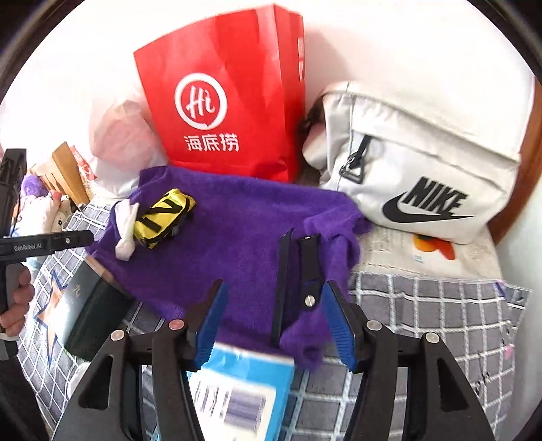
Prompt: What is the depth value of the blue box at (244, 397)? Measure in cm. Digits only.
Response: 11.0

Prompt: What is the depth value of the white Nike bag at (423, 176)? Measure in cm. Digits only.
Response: 19.7

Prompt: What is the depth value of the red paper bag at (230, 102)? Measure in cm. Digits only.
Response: 22.0

